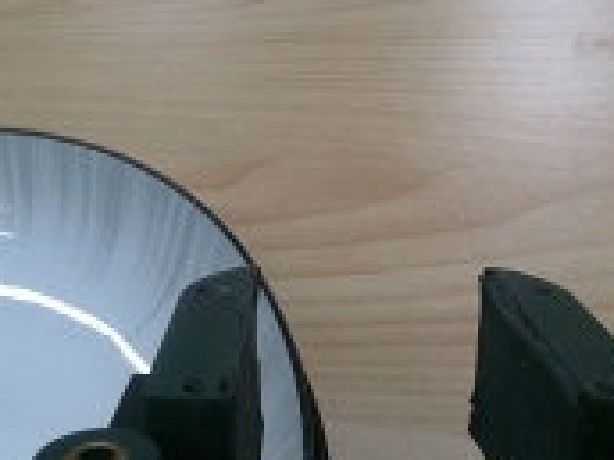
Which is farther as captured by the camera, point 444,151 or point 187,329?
point 444,151

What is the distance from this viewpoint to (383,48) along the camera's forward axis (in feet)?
0.884

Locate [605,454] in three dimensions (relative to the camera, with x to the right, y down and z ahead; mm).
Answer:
(28, 21, 71)

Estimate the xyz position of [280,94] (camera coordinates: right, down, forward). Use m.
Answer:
(-0.009, -0.044, 0.258)

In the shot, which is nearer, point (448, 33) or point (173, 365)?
point (173, 365)

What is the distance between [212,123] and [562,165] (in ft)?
0.355

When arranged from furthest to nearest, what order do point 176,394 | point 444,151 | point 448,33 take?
point 448,33
point 444,151
point 176,394

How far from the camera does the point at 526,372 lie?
0.083m

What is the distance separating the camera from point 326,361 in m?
0.185

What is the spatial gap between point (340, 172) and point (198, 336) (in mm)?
150

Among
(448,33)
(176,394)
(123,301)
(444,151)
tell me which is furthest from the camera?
(448,33)

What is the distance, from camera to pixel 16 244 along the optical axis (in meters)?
0.179

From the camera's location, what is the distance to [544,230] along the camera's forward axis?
0.206 metres

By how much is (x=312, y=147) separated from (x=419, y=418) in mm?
98

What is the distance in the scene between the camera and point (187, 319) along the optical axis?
8.8 cm

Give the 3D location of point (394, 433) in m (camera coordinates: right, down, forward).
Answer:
(0.019, 0.045, 0.170)

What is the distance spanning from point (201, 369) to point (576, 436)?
0.036 m

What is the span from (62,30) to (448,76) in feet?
0.488

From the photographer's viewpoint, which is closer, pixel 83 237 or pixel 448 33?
pixel 83 237

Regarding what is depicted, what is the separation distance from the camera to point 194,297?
0.308ft

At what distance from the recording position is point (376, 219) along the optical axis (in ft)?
0.705

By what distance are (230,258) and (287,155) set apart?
101 mm

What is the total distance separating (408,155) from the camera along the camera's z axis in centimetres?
23.1
